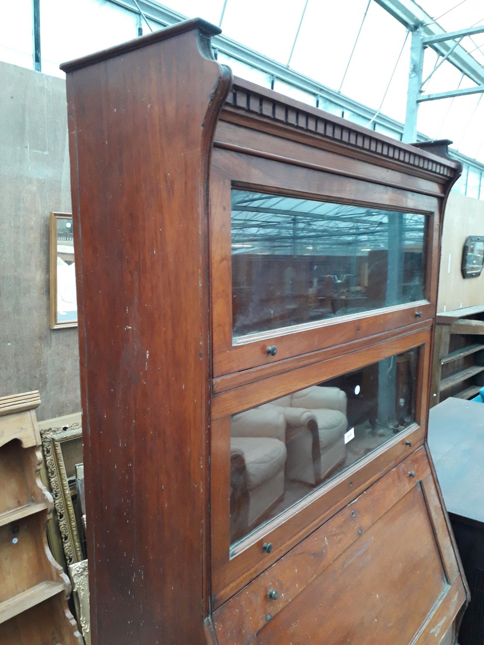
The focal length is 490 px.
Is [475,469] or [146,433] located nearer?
[146,433]

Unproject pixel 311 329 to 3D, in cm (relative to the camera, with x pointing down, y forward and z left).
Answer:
(1, 101, -14)

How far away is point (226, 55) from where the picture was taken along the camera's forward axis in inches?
158

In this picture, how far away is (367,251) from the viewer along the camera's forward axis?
124 centimetres

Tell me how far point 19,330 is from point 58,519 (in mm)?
862

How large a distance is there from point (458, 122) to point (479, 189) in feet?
8.05

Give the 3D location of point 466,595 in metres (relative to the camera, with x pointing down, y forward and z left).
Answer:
(0.90, 1.61, -0.74)

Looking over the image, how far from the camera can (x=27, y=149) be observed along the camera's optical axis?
211cm

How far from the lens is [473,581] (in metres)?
1.84

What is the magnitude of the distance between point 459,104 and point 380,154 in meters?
8.87

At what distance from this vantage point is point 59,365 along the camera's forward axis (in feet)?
7.58

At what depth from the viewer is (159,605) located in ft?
2.93

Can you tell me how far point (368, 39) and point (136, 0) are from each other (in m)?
3.65

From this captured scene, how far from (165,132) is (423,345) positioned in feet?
3.60

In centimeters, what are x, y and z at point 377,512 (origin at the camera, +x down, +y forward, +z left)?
(52, 133, -37)

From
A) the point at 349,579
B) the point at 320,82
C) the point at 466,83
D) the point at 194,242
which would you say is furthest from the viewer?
the point at 466,83

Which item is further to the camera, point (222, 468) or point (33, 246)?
point (33, 246)

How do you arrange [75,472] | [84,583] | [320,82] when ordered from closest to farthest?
[84,583], [75,472], [320,82]

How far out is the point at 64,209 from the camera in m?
2.25

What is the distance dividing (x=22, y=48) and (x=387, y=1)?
14.8 ft

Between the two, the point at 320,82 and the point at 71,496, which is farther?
the point at 320,82

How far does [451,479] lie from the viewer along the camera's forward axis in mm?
2021

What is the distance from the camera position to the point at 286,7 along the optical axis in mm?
4535
